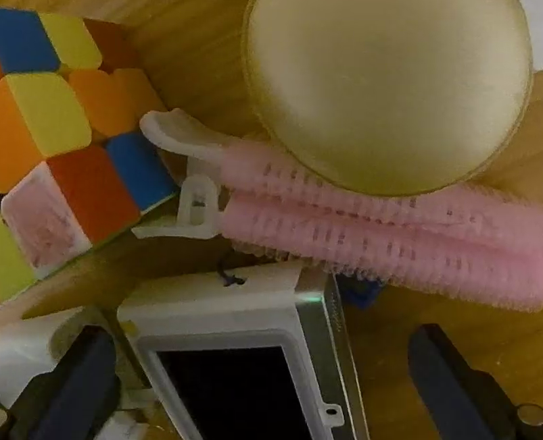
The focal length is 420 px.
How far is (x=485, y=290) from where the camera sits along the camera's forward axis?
10.0 cm

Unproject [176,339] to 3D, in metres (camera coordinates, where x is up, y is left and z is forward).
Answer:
(-0.034, 0.027, 0.113)

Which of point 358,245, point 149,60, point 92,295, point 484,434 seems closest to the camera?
point 484,434

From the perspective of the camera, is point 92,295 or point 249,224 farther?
point 92,295

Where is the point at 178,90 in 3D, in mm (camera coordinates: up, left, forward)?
(40, 29, 123)

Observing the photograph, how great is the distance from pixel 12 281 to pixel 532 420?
120 millimetres

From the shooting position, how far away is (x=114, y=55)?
110 mm

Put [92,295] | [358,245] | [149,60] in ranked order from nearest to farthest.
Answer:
[358,245] → [149,60] → [92,295]

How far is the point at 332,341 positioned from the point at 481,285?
0.138 feet

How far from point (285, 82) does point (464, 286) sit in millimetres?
68

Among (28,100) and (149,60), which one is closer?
(28,100)

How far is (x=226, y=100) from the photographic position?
121 mm

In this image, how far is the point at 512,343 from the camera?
12.4cm

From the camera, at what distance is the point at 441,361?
9.6cm

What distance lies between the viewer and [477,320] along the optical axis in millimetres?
125

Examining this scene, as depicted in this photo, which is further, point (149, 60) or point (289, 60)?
point (149, 60)

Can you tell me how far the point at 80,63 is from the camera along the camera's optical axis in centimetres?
9.5

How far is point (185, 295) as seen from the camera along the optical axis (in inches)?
4.45

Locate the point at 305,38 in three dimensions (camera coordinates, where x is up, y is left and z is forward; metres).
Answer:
(0.036, -0.007, 0.077)

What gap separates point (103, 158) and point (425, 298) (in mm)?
103

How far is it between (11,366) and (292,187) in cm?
12.1

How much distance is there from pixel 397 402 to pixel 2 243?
0.455 ft

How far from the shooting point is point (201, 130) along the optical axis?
110mm
